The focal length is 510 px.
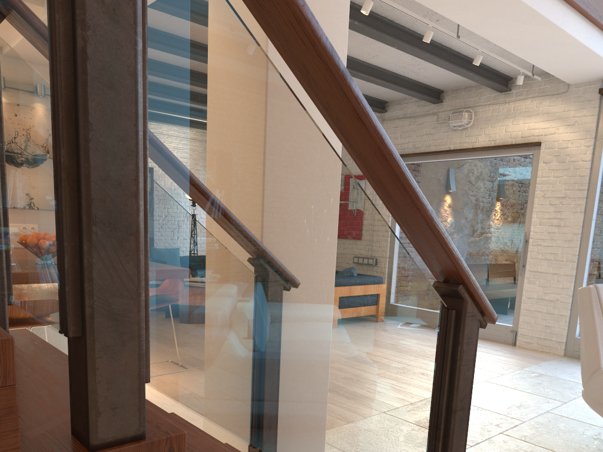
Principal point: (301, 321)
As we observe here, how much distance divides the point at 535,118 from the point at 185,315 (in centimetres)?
596

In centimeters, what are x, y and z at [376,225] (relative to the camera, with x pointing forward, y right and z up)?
(117, 17, 22)

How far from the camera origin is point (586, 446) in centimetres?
321

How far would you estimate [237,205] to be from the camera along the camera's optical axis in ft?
2.99

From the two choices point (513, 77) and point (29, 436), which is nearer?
point (29, 436)

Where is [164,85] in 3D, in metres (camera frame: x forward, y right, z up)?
(0.79, -0.21, 0.36)

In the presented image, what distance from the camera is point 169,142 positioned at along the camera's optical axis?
81cm

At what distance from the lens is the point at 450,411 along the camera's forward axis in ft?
4.84

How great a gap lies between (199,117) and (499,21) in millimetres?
3961

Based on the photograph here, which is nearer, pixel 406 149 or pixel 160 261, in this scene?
pixel 160 261

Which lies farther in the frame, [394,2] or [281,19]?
[394,2]

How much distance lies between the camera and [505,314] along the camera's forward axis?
20.4 ft

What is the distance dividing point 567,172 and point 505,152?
79cm

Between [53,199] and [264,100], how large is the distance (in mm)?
411

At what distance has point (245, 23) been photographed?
82.1 inches

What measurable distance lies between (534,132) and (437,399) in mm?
5284

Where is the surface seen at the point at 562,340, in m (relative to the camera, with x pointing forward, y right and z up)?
(5.65, 2.87, -0.21)

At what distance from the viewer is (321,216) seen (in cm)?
105

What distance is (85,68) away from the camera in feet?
2.22

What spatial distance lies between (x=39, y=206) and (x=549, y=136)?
6.03 m

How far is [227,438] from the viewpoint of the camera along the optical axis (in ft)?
8.10

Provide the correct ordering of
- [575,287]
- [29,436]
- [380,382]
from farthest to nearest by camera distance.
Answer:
[575,287], [380,382], [29,436]

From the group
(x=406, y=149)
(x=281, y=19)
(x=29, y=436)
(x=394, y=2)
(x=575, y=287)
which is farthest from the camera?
(x=406, y=149)
